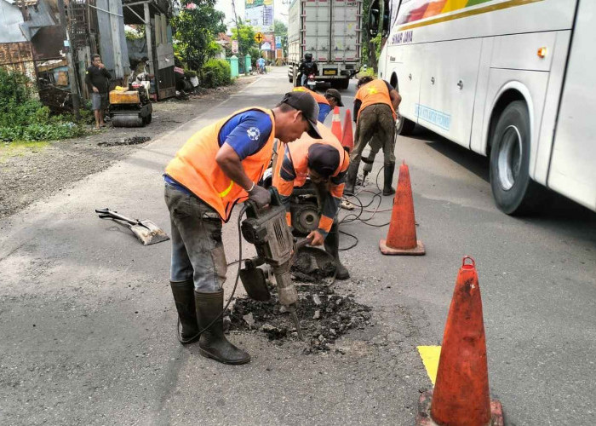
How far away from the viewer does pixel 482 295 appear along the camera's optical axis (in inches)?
158

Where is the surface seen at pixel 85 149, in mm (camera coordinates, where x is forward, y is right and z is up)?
(10094, -4213, 1258)

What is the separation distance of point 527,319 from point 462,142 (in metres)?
4.02

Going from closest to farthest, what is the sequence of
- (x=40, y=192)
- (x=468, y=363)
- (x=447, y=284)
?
(x=468, y=363)
(x=447, y=284)
(x=40, y=192)

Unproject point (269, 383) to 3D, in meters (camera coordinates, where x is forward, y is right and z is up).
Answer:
(2.94, -0.16, -0.99)

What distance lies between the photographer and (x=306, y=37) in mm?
21297

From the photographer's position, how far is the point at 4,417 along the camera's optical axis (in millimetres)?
2674

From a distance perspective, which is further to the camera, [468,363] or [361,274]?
[361,274]

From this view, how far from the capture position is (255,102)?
19.0 metres

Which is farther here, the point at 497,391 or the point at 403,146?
the point at 403,146

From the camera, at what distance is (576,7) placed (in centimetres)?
453

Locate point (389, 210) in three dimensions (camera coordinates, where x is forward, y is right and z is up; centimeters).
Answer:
(621, 112, 3)

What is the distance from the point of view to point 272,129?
2.81 m

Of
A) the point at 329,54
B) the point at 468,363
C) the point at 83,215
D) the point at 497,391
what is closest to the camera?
the point at 468,363

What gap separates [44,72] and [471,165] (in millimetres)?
10814

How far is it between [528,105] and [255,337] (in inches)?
153

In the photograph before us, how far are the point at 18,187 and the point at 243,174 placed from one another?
234 inches

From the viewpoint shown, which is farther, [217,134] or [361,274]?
[361,274]

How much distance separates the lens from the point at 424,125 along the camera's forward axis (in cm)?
906

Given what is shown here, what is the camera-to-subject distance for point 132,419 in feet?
8.70

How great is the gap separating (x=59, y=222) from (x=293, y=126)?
3.98m

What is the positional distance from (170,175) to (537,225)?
14.2 feet

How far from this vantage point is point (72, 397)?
9.31ft
